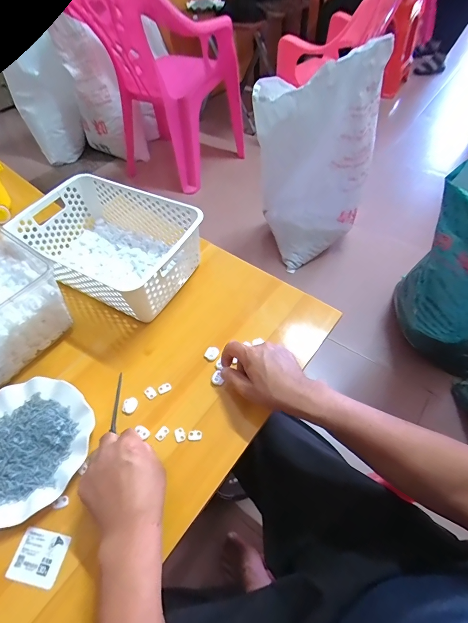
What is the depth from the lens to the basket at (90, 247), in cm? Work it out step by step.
Opposite edges: (30, 204), (186, 281)
True size across the view ≈ 32.9 cm
Apparent size = √((186 - 30)² + (281 - 204)²) = 174 px
Focal length ≈ 320 px
Depth = focal length × true size / apparent size = 320 × 32.9 / 174 = 60.5 cm
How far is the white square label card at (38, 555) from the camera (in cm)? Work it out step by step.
Opposite edges: (49, 531), (27, 585)
True size across the view ≈ 6.9 cm
Apparent size = √((49 - 27)² + (585 - 531)²) = 58 px
Depth = focal length × true size / apparent size = 320 × 6.9 / 58 = 38.1 cm
